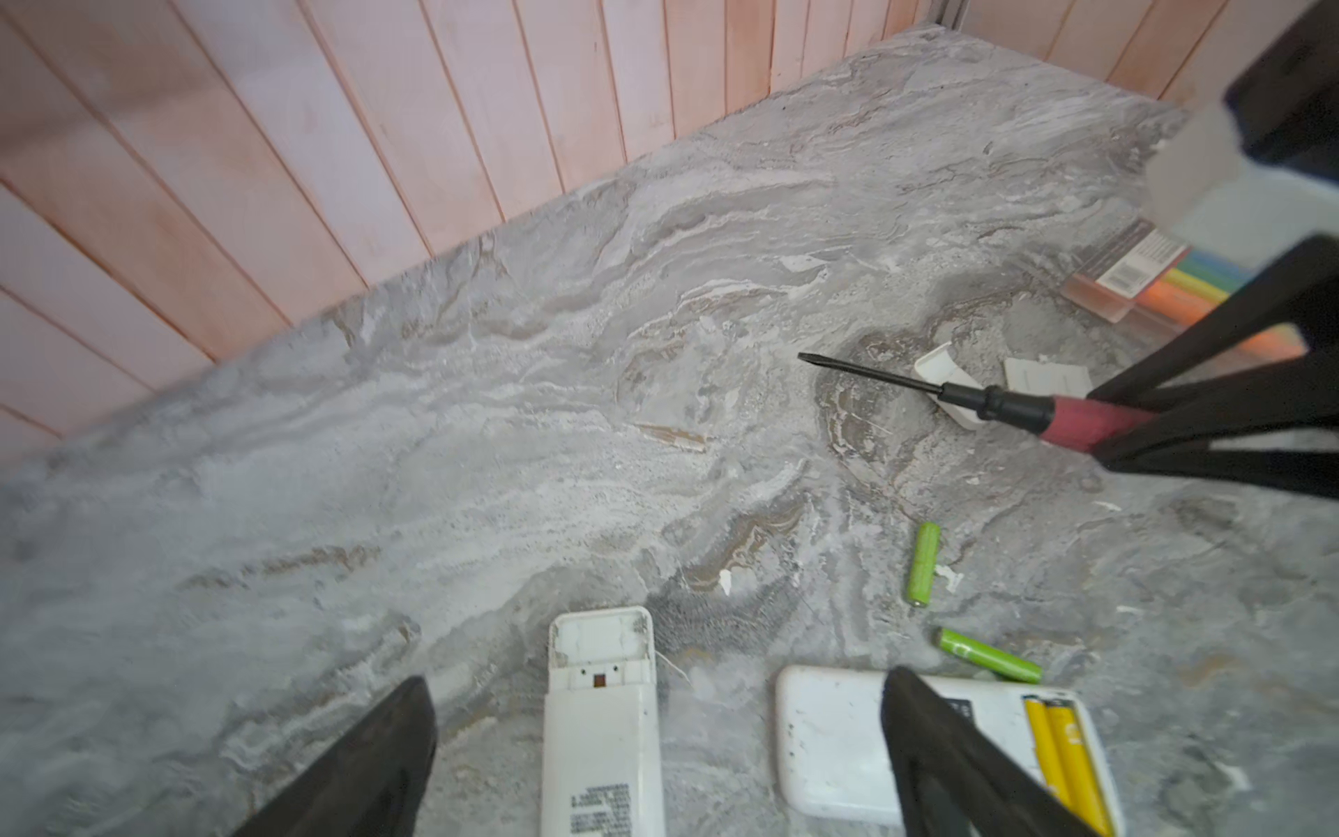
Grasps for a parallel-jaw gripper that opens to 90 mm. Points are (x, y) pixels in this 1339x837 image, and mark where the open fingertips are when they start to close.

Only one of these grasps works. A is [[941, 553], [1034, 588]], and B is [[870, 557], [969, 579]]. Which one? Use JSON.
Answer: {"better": "B", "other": "misses"}

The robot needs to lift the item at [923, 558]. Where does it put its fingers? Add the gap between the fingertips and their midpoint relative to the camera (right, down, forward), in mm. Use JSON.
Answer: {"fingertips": [[887, 554], [953, 575]], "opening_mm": 33, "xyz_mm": [143, 67, 253]}

